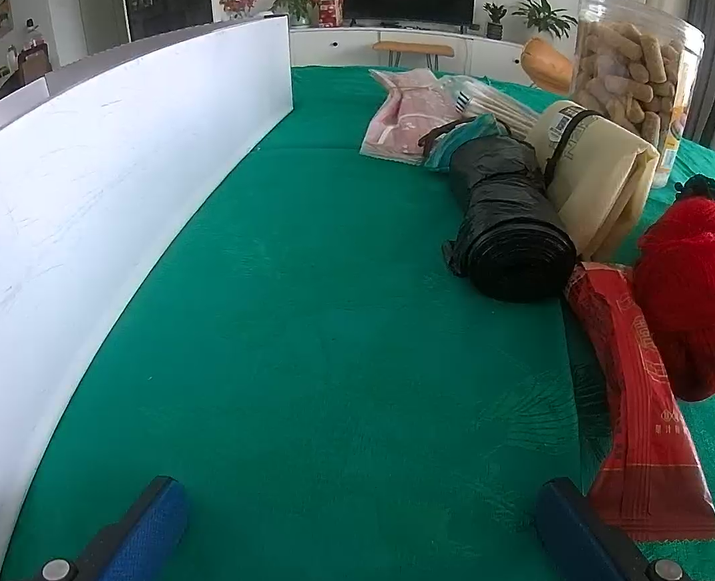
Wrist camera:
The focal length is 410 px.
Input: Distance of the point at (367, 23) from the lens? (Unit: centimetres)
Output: 239.8cm
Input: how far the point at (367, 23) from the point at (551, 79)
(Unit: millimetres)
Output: 1448mm
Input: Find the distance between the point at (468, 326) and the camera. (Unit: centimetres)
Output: 15.3cm
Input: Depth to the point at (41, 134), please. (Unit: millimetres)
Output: 101mm
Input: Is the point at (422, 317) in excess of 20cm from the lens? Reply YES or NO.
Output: NO
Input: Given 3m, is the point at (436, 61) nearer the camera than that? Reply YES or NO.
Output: YES
